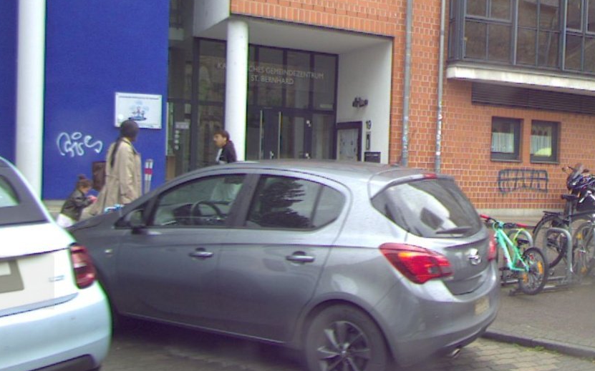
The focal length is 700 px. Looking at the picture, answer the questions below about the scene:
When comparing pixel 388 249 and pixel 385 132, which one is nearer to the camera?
pixel 388 249

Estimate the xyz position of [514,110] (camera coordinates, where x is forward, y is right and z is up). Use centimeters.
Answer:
(1670, 531, 178)

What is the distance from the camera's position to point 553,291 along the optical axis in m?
7.42

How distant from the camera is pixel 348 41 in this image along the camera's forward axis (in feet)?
53.6

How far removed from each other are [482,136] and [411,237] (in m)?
12.5

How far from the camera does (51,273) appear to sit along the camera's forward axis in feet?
13.8

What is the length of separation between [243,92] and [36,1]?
12.7 ft

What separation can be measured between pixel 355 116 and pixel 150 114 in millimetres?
5060

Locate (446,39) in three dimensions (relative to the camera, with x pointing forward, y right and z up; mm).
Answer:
(15566, 3351, 3159)

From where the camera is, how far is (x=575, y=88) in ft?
56.9

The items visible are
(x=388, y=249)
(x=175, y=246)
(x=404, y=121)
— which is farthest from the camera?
(x=404, y=121)

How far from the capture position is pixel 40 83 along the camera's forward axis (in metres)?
13.3

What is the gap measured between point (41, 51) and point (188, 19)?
3956 mm

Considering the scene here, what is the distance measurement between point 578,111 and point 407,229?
48.5 ft

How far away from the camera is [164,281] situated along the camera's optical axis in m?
5.37

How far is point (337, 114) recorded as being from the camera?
695 inches

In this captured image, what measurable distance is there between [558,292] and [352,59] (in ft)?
34.1

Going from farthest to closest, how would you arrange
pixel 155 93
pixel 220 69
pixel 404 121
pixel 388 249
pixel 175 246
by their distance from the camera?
pixel 220 69, pixel 404 121, pixel 155 93, pixel 175 246, pixel 388 249

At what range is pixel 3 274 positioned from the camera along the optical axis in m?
4.11

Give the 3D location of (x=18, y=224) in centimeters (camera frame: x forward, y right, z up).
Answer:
(420, -152, -21)

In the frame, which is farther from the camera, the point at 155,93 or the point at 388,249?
the point at 155,93

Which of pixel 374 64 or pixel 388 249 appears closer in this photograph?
pixel 388 249

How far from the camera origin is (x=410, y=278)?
4369 mm
